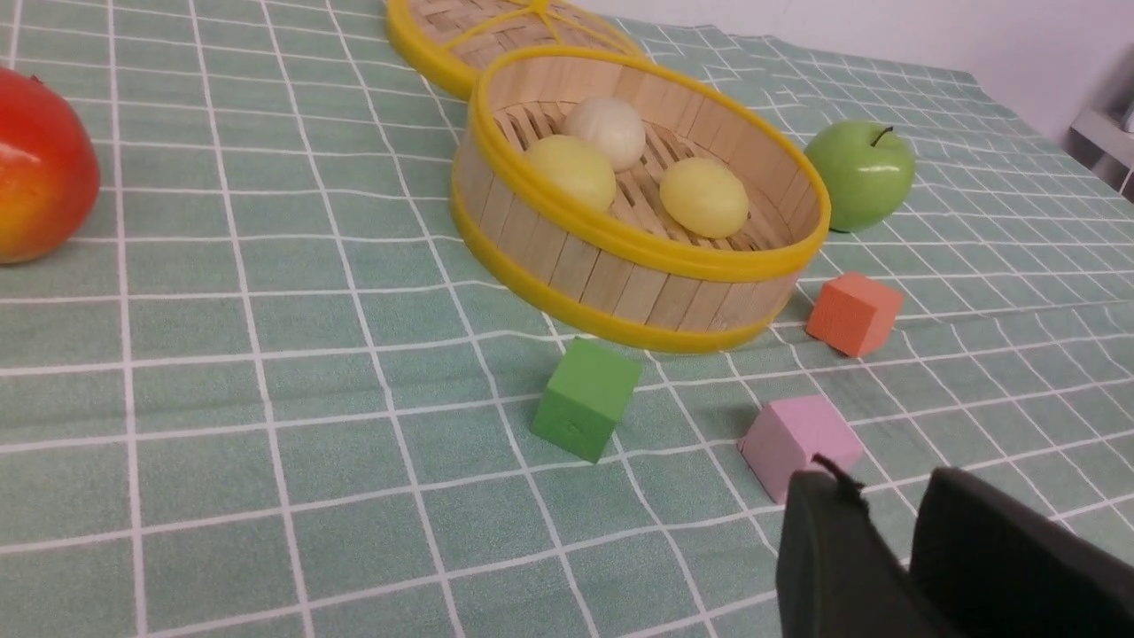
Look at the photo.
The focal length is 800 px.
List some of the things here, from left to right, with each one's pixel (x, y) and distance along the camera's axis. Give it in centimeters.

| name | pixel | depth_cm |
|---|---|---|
| red apple | [50, 175] | 30.4 |
| yellow egg | [578, 167] | 41.4 |
| green cube | [589, 392] | 33.5 |
| white egg | [612, 125] | 46.8 |
| round wooden steamer basket | [627, 274] | 39.0 |
| yellow egg | [703, 196] | 46.2 |
| pink cube | [783, 439] | 36.0 |
| orange cube | [855, 314] | 46.0 |
| green apple | [866, 168] | 53.9 |

